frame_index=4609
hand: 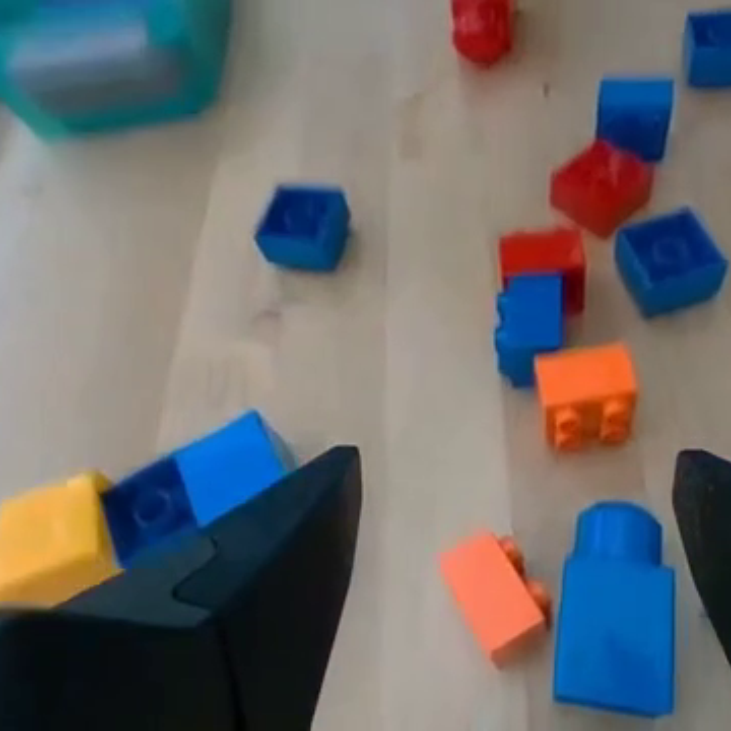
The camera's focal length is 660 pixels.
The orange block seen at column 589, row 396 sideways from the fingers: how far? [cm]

Right: 3.1 cm

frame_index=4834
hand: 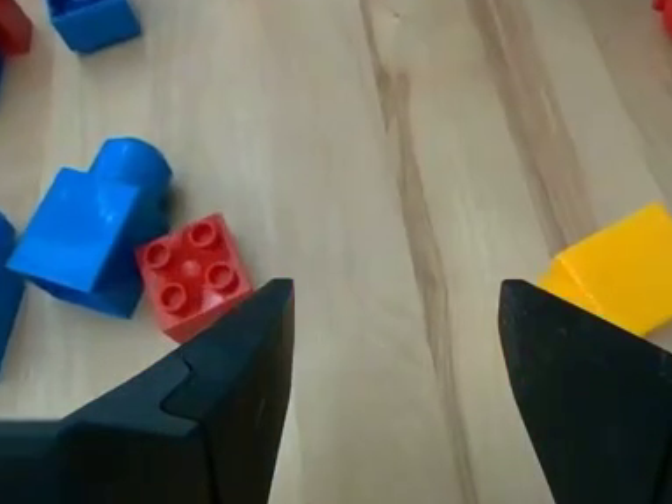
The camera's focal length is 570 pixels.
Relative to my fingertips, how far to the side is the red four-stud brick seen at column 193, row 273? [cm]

Left: 5.9 cm

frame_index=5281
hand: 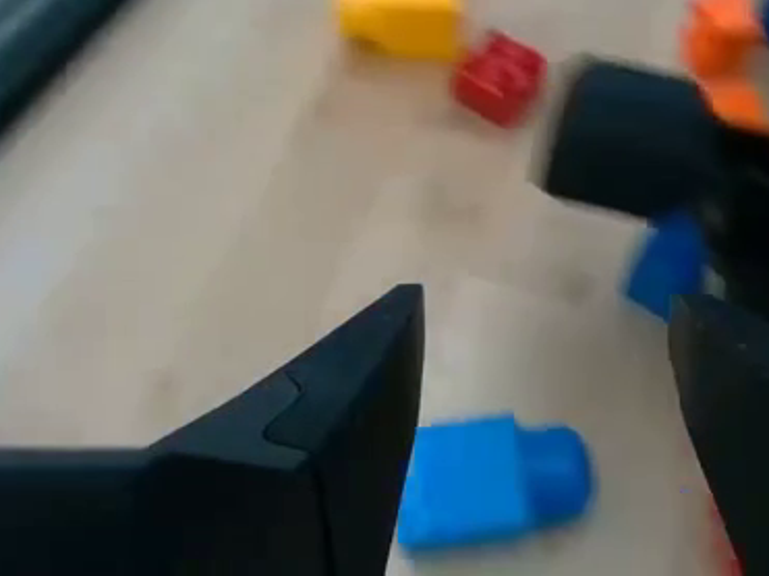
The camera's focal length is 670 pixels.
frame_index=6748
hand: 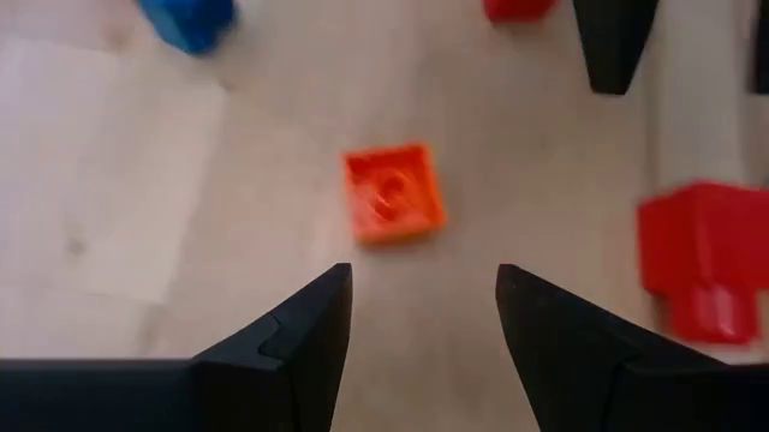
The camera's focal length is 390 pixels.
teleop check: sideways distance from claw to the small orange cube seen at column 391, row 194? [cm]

Left: 0.9 cm

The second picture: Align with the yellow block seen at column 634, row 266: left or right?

Right

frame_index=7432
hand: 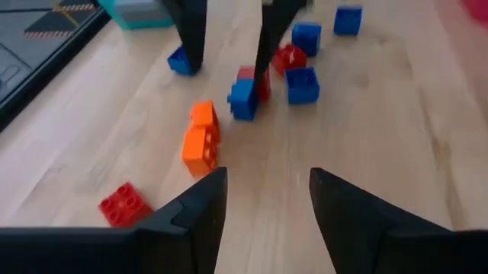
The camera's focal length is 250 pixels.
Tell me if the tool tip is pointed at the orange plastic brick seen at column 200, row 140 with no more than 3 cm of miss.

Nope

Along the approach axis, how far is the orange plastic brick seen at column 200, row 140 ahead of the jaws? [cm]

Approximately 10.6 cm

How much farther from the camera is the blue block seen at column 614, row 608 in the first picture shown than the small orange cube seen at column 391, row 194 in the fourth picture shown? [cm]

4.3 cm

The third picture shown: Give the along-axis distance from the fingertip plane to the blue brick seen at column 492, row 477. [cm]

Approximately 5.7 cm

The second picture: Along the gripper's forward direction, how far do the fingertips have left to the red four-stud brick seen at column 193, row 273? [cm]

Approximately 7.2 cm

